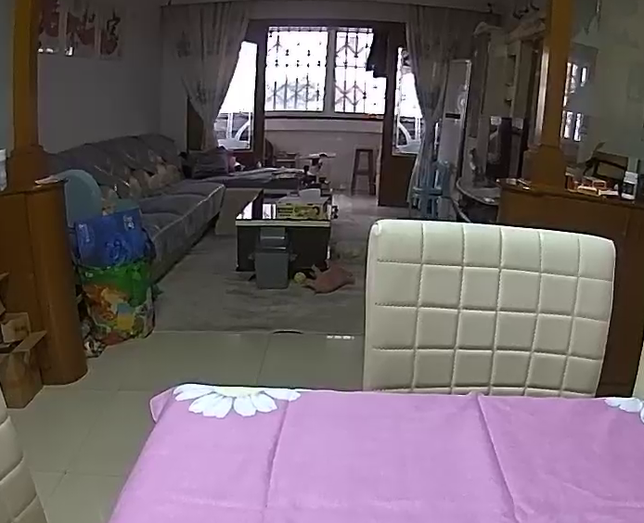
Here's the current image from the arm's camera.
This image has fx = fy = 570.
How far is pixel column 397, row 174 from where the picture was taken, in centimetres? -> Pixel column 397, row 174 has a depth from the camera of 565.5 cm.
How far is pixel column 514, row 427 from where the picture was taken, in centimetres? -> Pixel column 514, row 427 has a depth from the camera of 65.4 cm.
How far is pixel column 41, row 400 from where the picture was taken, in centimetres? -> Pixel column 41, row 400 has a depth from the camera of 215.9 cm.
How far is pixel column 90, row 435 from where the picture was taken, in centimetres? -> Pixel column 90, row 435 has a depth from the camera of 193.1 cm.
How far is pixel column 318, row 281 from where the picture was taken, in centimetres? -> Pixel column 318, row 281 has a depth from the camera of 347.1 cm.
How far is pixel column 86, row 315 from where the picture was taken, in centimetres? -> Pixel column 86, row 315 has a depth from the camera of 265.0 cm.
